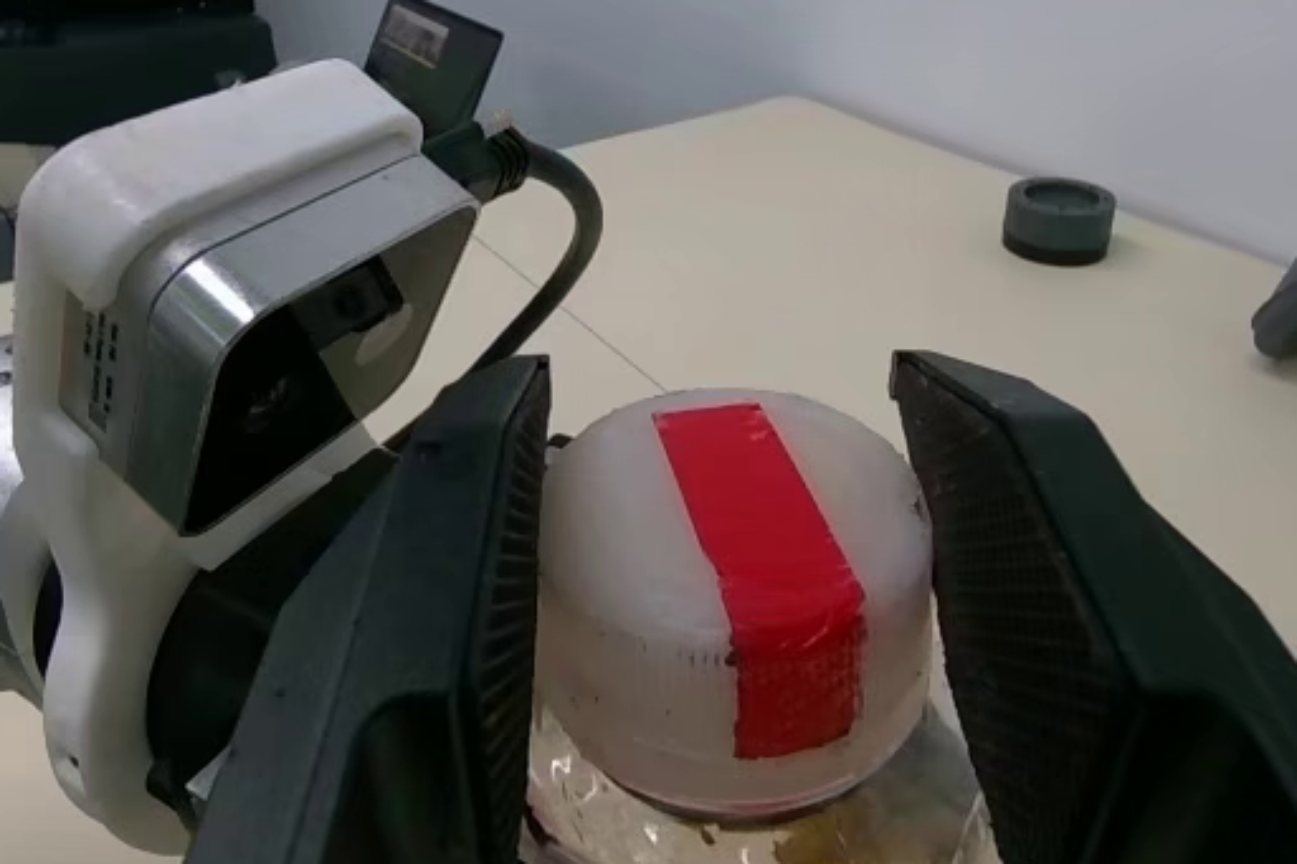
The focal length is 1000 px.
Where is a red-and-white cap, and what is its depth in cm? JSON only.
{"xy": [735, 622], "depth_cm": 8.1}
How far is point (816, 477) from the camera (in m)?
0.093
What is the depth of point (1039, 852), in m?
0.069
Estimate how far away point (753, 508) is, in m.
0.090
